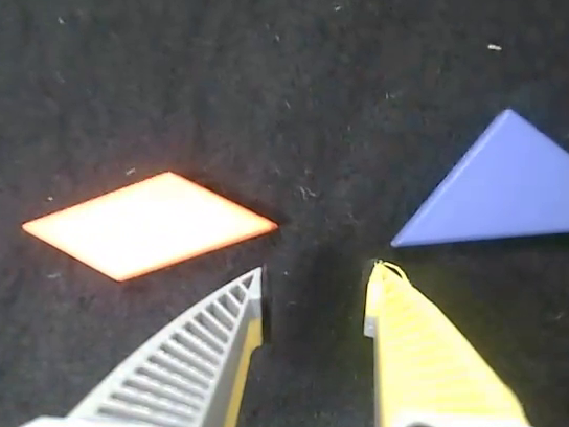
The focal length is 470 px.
depth at the orange parallelogram seen at (152, 224) (centimeters): 15.1
range to the surface at (285, 231) (centimeters): 14.7
depth to the violet triangle seen at (522, 189) (centimeters): 12.6
depth of the surface at (502, 353) (centimeters): 13.6
estimated 3D distance, the orange parallelogram seen at (152, 224) to the violet triangle seen at (522, 189) (centimeters): 10.8
range to the surface at (243, 65) (centimeters): 14.9
the surface at (165, 70) depth from viewpoint (centimeters): 15.4
the surface at (321, 230) depth estimate (centimeters): 14.5
